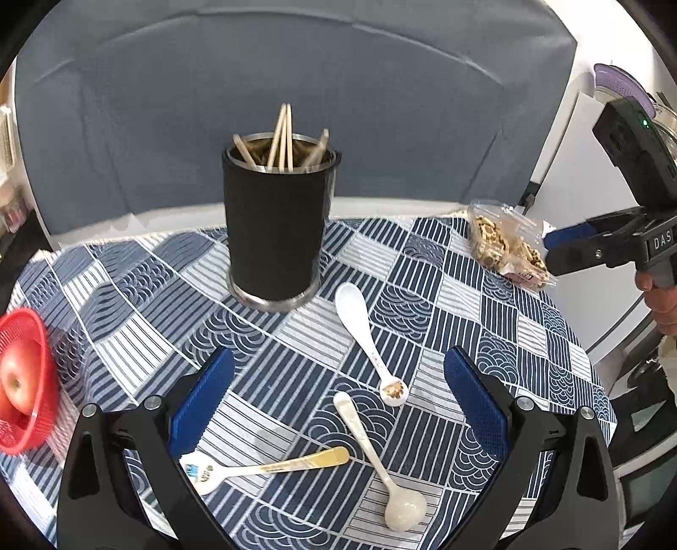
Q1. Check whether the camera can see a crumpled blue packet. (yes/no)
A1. No.

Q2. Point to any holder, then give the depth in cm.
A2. x=277, y=224, 20.6 centimeters

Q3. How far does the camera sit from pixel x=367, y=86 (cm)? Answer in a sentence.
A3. In camera coordinates, pixel x=367, y=86 has a depth of 30.6 centimeters.

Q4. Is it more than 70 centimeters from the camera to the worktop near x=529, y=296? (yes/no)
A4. No.

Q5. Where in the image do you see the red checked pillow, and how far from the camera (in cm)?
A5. I can't answer that: there isn't a red checked pillow in the photo.

